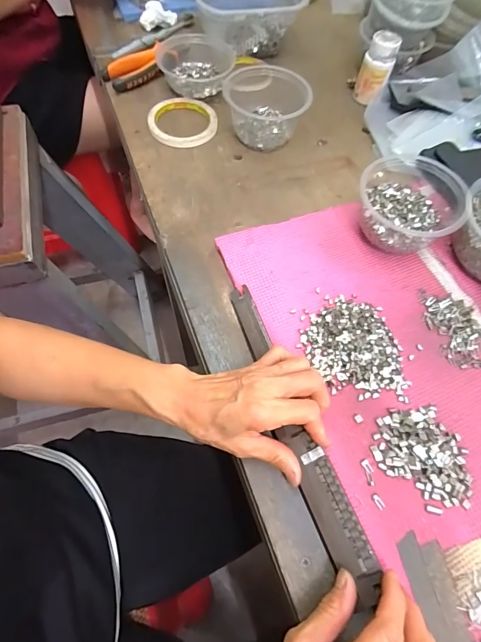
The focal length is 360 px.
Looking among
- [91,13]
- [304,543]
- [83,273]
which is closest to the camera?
[304,543]

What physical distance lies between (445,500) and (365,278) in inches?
8.96

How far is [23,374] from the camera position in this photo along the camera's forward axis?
31.7 centimetres

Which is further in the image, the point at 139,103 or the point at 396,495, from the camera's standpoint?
the point at 139,103

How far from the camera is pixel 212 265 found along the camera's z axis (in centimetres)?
41.0

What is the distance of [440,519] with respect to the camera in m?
0.299

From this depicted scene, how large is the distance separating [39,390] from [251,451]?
199mm

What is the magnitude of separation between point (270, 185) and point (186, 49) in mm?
277

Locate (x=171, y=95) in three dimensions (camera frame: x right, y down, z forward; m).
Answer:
(-0.104, -0.339, 0.537)

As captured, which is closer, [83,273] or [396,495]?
[396,495]

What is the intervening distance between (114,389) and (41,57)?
815 millimetres

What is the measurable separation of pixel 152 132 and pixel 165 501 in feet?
1.798

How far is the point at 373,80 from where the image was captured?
0.532 metres

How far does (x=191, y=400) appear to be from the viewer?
0.304 m

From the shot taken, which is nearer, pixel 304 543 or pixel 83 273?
pixel 304 543

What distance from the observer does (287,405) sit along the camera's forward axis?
0.286 meters

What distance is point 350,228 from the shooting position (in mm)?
433

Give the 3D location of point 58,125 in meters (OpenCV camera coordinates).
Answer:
(-0.431, -0.461, 0.842)

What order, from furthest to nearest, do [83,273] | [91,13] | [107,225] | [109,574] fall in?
[83,273], [107,225], [91,13], [109,574]

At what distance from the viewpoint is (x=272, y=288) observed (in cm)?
39.3

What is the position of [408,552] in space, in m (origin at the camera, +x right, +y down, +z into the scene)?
(0.136, 0.187, 0.288)

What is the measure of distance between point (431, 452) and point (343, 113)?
1.625 feet

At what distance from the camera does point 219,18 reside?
1.839ft
